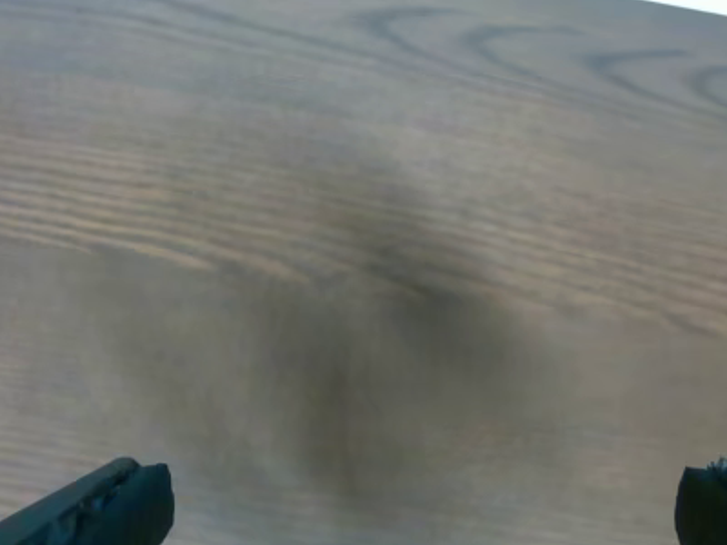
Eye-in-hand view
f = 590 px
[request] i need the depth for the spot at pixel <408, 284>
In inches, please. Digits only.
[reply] 15.3
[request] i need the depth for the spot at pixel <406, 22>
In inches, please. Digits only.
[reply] 20.1
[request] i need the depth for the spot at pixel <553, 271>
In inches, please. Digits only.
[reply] 15.7
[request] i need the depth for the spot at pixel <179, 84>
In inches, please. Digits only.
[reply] 18.3
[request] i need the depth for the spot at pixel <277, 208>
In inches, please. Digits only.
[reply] 16.3
